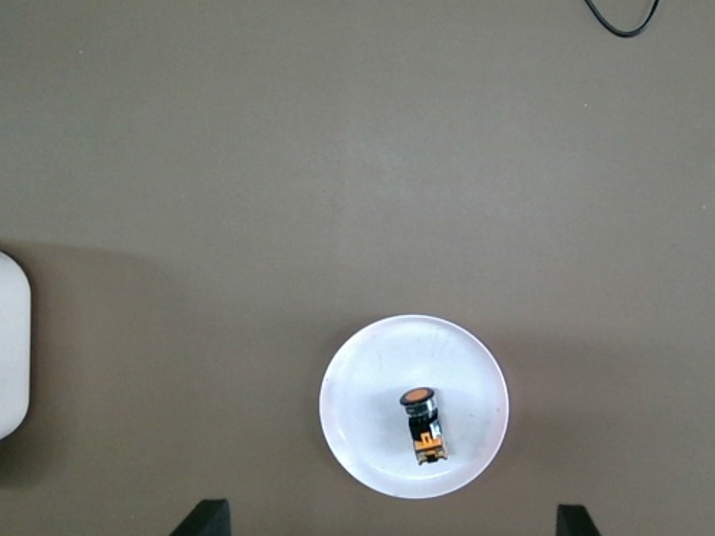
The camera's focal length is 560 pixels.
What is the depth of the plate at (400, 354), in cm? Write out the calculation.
Actual size ~ 18.6 cm
Opposite edges: (319, 406), (507, 406)
Size in the image = 507 - 319 = 188 px
Distance from the camera = focal length * actual size / size in the image = 560 * 18.6 / 188 = 55.4 cm
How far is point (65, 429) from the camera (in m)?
0.581
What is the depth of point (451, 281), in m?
0.553
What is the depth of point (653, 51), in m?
0.523
